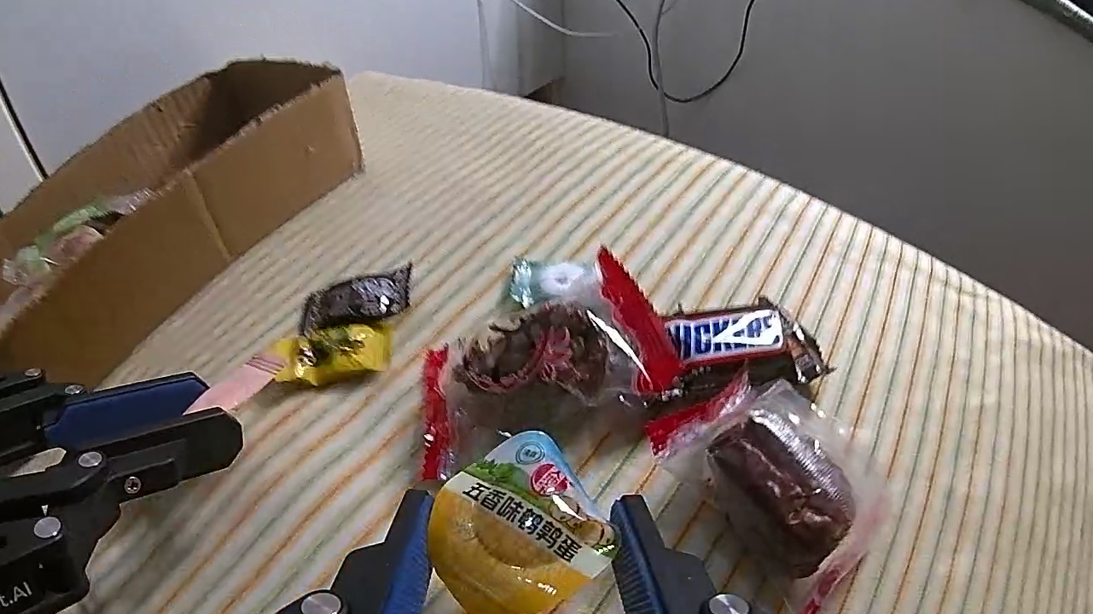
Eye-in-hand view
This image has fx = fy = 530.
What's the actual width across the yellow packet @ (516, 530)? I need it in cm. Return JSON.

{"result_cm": 3.7}

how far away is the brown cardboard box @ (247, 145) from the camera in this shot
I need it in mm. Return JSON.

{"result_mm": 207}

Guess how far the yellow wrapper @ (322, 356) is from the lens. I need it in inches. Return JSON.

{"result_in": 7.4}

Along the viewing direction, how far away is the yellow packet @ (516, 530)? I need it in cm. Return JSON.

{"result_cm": 10.6}

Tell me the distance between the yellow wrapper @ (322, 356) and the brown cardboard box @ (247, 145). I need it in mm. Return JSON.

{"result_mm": 116}

